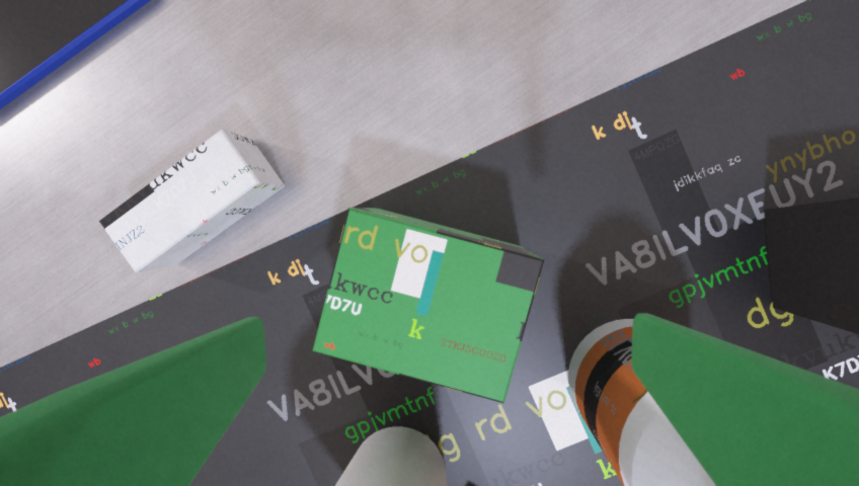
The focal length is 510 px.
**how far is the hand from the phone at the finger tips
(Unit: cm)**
25

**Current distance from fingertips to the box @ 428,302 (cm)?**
4

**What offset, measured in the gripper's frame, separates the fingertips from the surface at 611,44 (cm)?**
8 to the right, 10 up, 12 forward

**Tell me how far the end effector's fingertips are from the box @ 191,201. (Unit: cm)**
14

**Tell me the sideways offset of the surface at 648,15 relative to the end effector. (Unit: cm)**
9 to the right

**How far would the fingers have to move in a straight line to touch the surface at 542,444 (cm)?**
14

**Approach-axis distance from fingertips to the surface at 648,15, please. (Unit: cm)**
12

